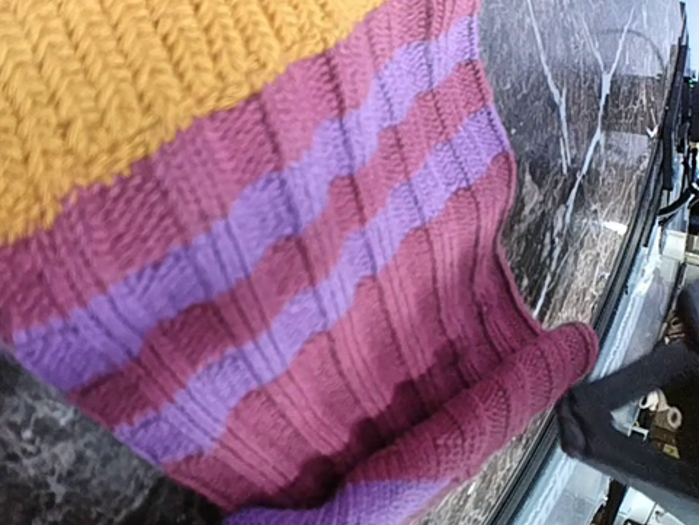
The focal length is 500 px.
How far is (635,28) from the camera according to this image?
0.25m

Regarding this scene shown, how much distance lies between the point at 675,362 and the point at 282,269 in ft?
0.42

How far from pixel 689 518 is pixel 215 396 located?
5.04 inches

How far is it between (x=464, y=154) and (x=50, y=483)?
0.09m

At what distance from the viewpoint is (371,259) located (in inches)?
3.24

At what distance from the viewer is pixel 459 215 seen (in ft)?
0.32

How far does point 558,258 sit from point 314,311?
0.14 metres

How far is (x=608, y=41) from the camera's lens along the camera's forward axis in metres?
0.20

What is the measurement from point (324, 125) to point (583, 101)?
158mm

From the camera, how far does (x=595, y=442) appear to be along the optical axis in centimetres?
10.6

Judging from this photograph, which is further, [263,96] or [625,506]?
[625,506]

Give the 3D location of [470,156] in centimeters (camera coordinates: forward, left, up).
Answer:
(9.5, -2.4, 2.1)

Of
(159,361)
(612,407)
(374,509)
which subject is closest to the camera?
(159,361)

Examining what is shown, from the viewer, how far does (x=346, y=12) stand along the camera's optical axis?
63 millimetres

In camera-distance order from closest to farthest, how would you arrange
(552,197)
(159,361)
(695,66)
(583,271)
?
(159,361) < (552,197) < (583,271) < (695,66)

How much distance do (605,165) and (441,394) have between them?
0.566 ft

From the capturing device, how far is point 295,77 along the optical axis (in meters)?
0.06

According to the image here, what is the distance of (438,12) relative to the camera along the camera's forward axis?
0.256 feet

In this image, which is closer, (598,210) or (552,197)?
(552,197)

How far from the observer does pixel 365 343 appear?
8.6 cm

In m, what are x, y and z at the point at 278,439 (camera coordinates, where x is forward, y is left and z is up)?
(0.074, 0.011, -0.028)

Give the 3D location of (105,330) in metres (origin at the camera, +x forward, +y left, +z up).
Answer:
(0.049, 0.027, -0.007)

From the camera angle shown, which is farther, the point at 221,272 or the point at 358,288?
the point at 358,288
